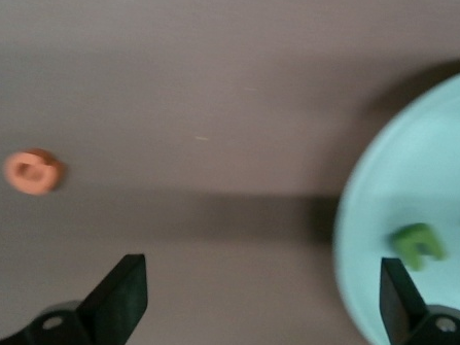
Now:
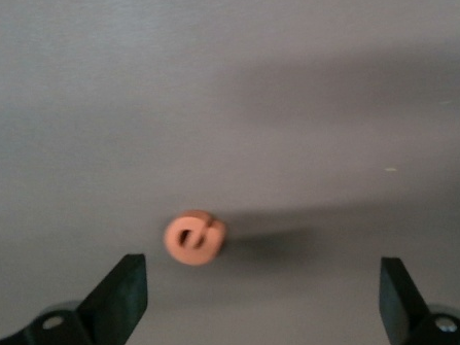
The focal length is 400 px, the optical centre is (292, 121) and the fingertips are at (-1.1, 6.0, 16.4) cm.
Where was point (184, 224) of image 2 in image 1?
[25, 159]
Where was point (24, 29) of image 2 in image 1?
out of view
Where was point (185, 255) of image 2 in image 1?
[22, 184]
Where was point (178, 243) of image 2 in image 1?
[16, 173]
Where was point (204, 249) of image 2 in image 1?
[40, 183]
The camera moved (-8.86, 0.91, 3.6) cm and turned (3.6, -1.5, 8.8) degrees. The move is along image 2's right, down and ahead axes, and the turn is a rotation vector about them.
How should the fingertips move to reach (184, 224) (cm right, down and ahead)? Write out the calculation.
In image 1: (25, 159)
Lens distortion: small
Corrected for the turn = (25, 159) rotated by (-3.6, 1.5, -8.8) degrees = (48, 223)
Parallax in x = 48 − 184 = -136 px
Pixels from centre = 48 − 292 = -244 px
Depth = (focal length × move right − pixels from centre × move ahead) / parallax = (400 × (-8.86) − (-244) × 3.6) / (-136) = (-3544 − (-878.4)) / (-136) = -2665.6 / (-136) = 19.6 cm
Right of the camera = (x − centre x) × depth / focal length = (184 − 292) × 19.6 / 400 = -5.3 cm
Down from the camera = (y − centre y) × depth / focal length = (224 − 121) × 19.6 / 400 = 5.0 cm
Offset = (right, down, depth) − fingertips = (-5.3, 5.0, 19.6) − (-1.1, 6.0, 16.4) = (-4.2, -1.0, 3.2) cm
Would the fingertips close on that exact spot? no
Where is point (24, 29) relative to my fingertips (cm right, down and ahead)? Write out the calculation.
In image 1: out of view, so can't triangulate
Depth by eye ≈ 18.2 cm
Right of the camera ≈ -12.4 cm
Down from the camera ≈ -4.2 cm
Offset = (right, down, depth) − fingertips = (-12.4, -4.2, 18.2) − (-1.1, 6.0, 16.4) = (-11.3, -10.2, 1.8) cm
Would the fingertips close on that exact spot? no
